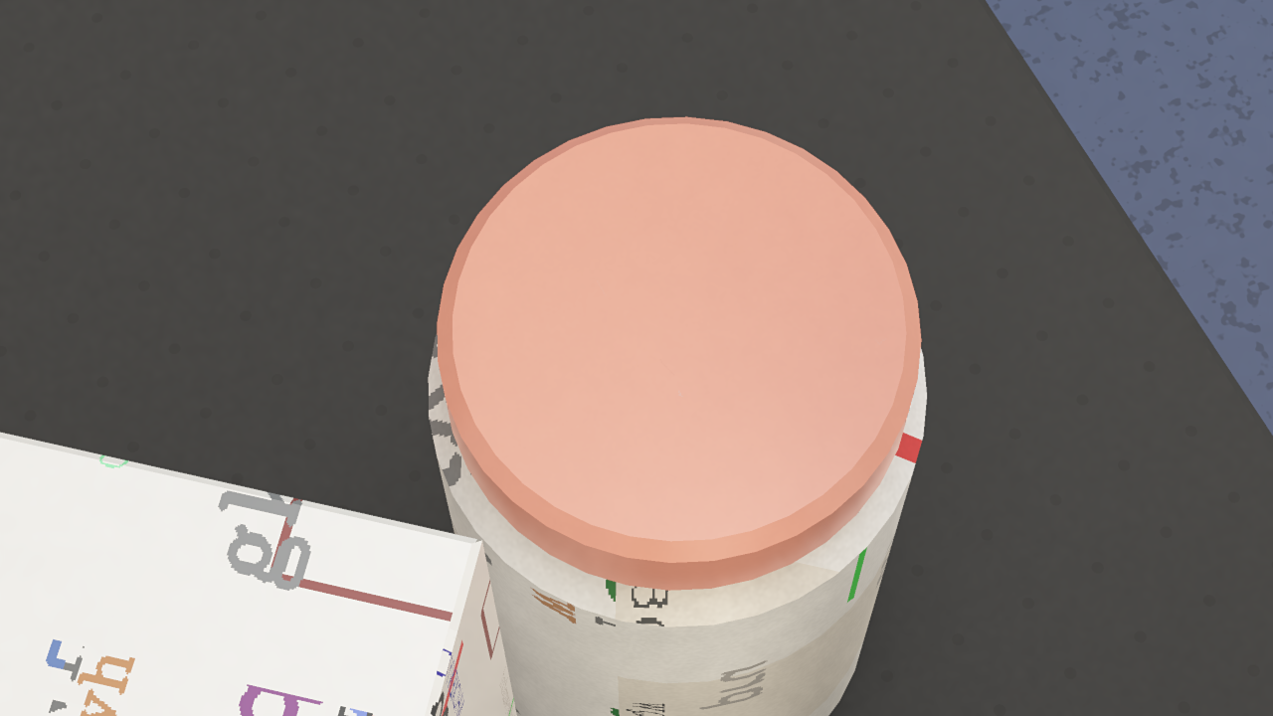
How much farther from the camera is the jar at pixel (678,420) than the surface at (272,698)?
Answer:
approximately 6.2 cm
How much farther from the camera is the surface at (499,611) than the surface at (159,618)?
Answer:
approximately 10.2 cm
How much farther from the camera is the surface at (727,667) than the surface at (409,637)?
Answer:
approximately 9.1 cm
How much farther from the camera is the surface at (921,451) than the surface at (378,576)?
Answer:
approximately 18.3 cm
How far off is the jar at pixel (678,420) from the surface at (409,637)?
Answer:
approximately 6.8 cm
